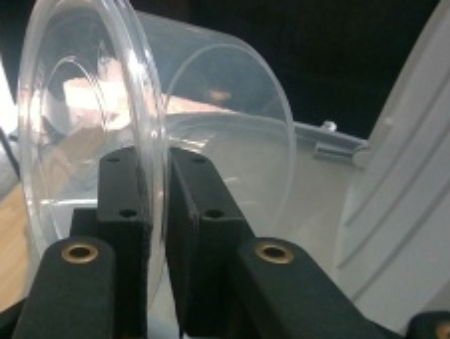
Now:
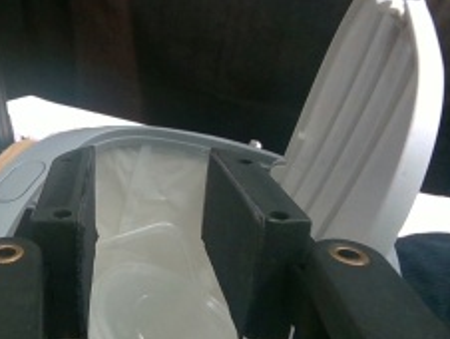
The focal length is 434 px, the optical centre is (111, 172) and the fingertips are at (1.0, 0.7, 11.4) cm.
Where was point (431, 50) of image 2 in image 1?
out of view
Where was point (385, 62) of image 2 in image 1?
out of view
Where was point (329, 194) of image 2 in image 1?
[428, 183]
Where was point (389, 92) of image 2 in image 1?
out of view
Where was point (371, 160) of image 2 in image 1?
out of view
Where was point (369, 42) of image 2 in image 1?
out of view
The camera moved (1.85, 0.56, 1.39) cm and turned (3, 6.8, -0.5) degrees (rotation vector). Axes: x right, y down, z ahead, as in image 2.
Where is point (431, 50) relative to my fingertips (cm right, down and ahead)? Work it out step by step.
In image 1: out of view, so can't triangulate
Depth ~ 10.5 cm
Right of the camera = (x - centre x) * depth / focal length = (431 - 111) * 10.5 / 434 = 7.7 cm
Down from the camera = (y - centre y) * depth / focal length = (50 - 172) * 10.5 / 434 = -3.0 cm
Offset = (right, down, depth) - fingertips = (7.7, -3.0, 10.5) - (1.0, 0.7, 11.4) = (6.7, -3.7, -0.9) cm
Between the fingers? no
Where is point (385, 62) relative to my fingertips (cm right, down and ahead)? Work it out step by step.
In image 1: out of view, so can't triangulate
Depth ~ 14.7 cm
Right of the camera = (x - centre x) * depth / focal length = (385 - 111) * 14.7 / 434 = 9.3 cm
Down from the camera = (y - centre y) * depth / focal length = (62 - 172) * 14.7 / 434 = -3.7 cm
Offset = (right, down, depth) - fingertips = (9.3, -3.7, 14.7) - (1.0, 0.7, 11.4) = (8.3, -4.4, 3.3) cm
Between the fingers? no
